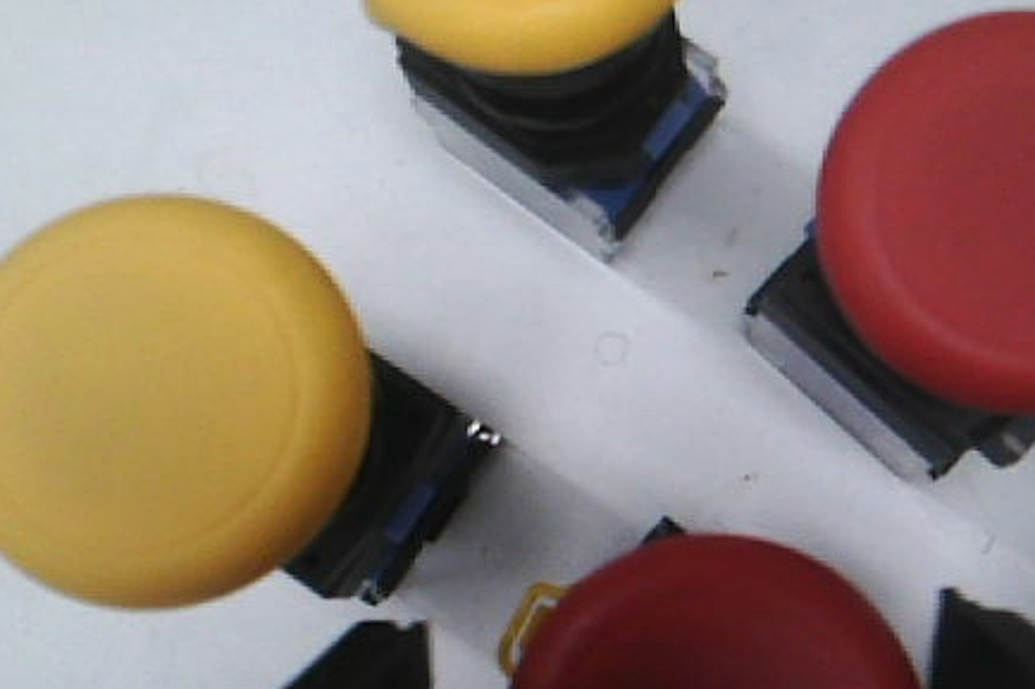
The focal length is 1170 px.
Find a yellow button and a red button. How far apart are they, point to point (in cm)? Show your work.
Yellow button: at (158, 396), depth ≈ 10.6 cm
Red button: at (1026, 194), depth ≈ 10.8 cm
Offset across the image ≈ 8.1 cm
Depth offset = 10.8 - 10.6 = 0.2 cm
Total distance = √(offset across the image² + depth offset²) = √(8.1² + 0.2²) = 8.1 cm
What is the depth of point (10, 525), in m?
0.10
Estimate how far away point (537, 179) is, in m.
0.16
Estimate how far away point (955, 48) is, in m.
0.11
